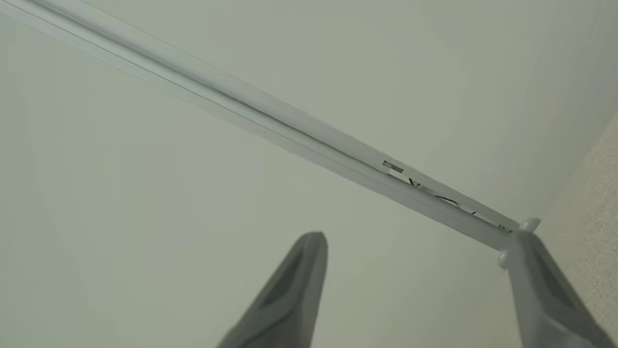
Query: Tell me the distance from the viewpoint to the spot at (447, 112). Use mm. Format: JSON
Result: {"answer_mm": 692}
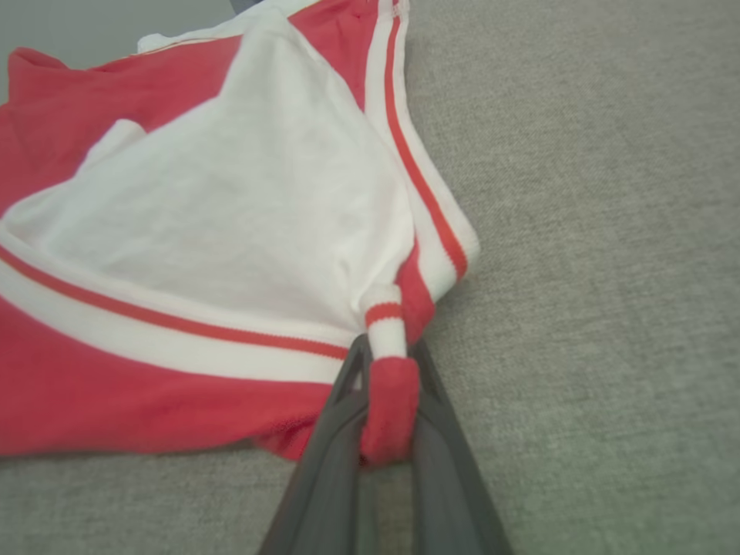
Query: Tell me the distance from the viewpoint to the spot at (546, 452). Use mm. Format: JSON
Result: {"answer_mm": 75}
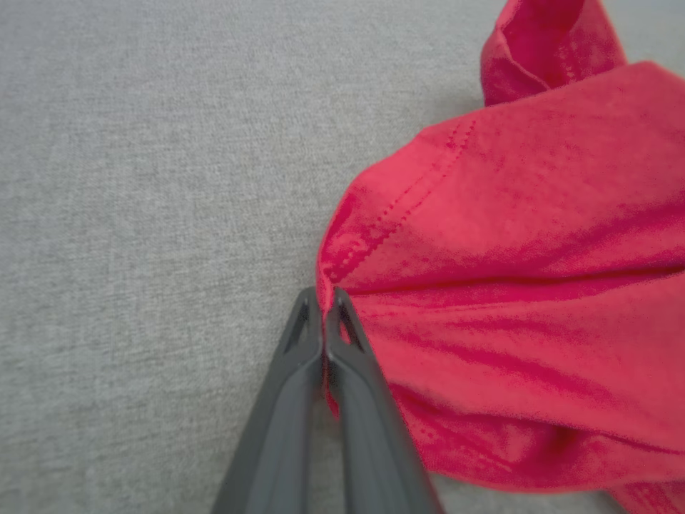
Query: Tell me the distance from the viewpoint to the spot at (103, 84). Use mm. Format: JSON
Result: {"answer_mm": 143}
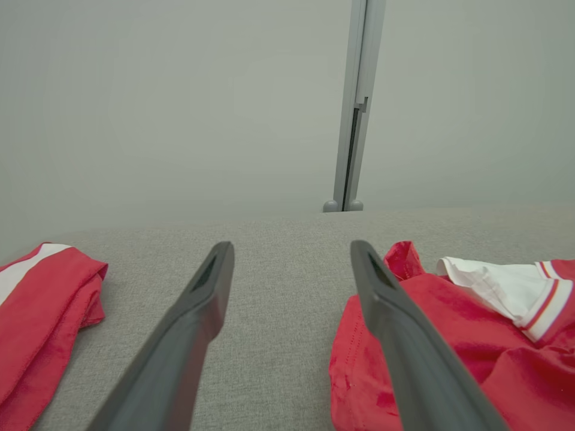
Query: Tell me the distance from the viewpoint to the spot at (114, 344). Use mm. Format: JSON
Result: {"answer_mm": 236}
